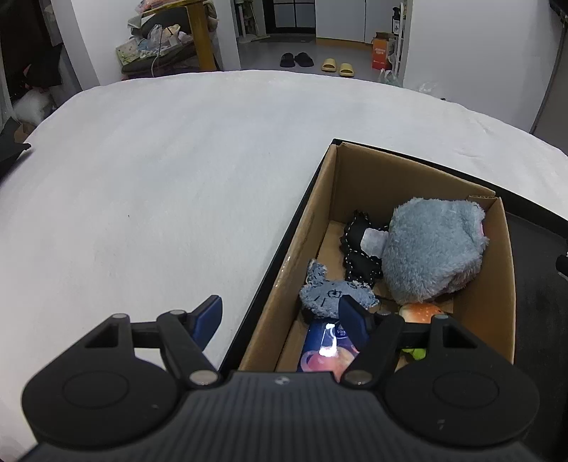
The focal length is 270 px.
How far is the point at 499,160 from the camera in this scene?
12.29 inches

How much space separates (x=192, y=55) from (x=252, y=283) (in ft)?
4.220

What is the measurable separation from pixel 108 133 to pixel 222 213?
0.396 metres

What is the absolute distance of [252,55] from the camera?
72.96 inches

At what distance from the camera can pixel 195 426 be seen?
0.133 ft

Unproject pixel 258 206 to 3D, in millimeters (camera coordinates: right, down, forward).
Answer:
(-24, -30, 283)

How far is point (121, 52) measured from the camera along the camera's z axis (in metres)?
0.952

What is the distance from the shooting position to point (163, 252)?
10.09 inches

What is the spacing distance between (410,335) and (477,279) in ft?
0.387

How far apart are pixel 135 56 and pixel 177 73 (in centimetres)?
30.4

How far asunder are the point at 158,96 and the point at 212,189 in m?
0.409

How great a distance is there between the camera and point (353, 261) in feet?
0.670

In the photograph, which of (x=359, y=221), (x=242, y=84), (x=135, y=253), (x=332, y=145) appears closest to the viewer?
(x=332, y=145)

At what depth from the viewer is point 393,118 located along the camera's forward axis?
0.384m

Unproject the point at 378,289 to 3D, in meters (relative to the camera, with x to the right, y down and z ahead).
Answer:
(0.078, 0.044, 0.199)

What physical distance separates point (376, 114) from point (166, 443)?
47.0 cm

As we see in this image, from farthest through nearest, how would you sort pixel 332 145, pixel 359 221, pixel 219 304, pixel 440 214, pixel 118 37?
pixel 118 37, pixel 359 221, pixel 332 145, pixel 440 214, pixel 219 304

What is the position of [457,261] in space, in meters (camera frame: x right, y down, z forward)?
(0.112, 0.017, 0.141)

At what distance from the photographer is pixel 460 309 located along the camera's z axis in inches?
6.48

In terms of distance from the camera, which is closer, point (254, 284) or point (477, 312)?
point (477, 312)

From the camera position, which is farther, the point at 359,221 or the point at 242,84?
the point at 242,84

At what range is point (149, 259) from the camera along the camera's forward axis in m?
0.252

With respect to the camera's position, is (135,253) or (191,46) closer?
(135,253)
